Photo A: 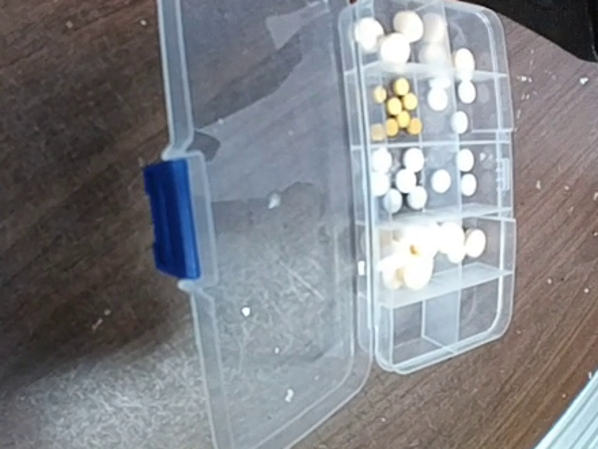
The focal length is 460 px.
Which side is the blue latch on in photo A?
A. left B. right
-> A.
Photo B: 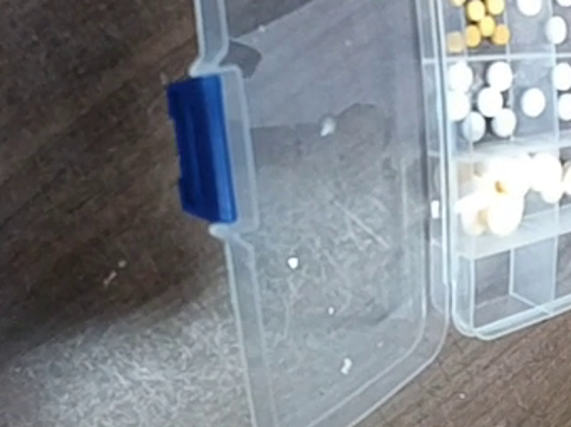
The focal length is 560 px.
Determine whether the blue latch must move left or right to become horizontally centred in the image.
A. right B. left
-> A.
